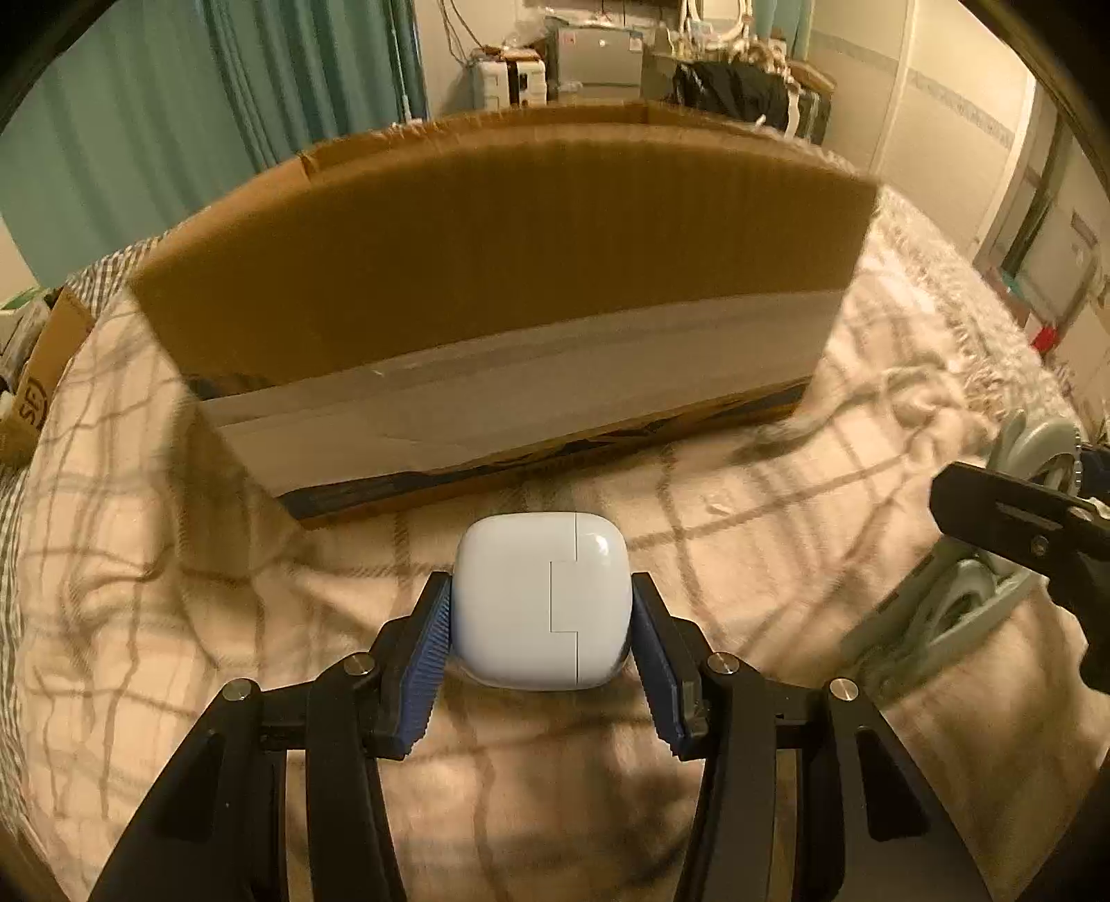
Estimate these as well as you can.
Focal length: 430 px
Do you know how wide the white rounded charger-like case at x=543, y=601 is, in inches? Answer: 1.8 inches or so.
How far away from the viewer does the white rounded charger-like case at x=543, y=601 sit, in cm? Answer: About 10.3 centimetres.
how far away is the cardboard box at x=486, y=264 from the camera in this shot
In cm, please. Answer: I'd estimate 8.1 centimetres.
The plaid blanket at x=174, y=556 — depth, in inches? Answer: The camera is 5.6 inches from the plaid blanket at x=174, y=556.
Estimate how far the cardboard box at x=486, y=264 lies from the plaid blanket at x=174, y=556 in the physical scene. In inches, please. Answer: Roughly 7.4 inches.
